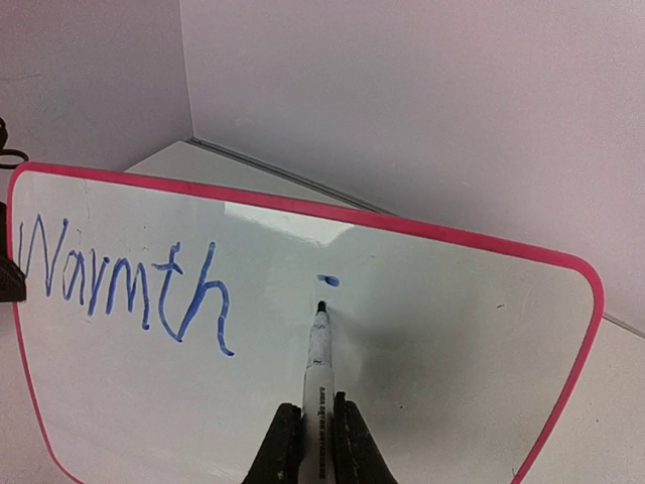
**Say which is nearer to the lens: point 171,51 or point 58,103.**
point 58,103

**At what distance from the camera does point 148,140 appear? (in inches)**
27.4 inches

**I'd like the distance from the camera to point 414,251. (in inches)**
5.1 inches

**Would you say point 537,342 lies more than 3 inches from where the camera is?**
yes

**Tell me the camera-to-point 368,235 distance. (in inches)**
5.2 inches

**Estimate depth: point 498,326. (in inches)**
5.0 inches

